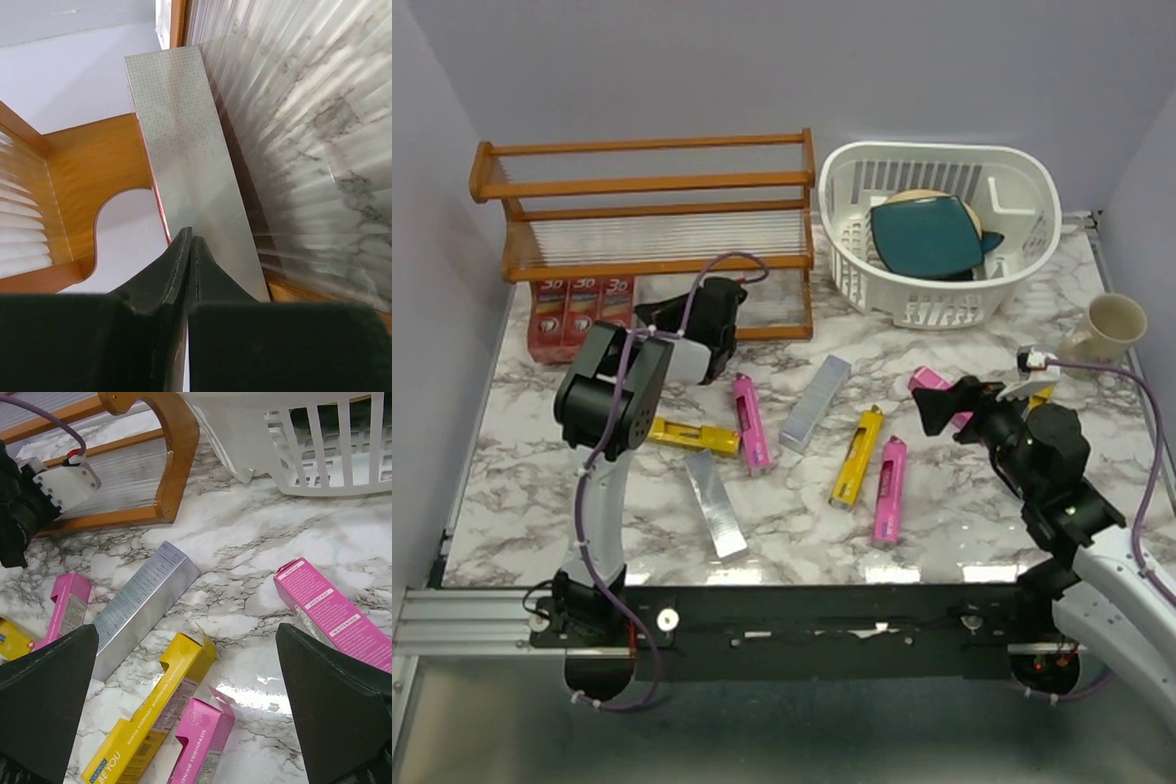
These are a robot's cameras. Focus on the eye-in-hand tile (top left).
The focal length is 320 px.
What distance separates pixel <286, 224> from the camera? approximately 163 millimetres
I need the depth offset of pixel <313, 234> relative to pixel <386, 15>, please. approximately 66 millimetres
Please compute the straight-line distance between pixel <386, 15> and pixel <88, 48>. approximately 434 millimetres
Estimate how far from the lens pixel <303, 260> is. approximately 152 millimetres
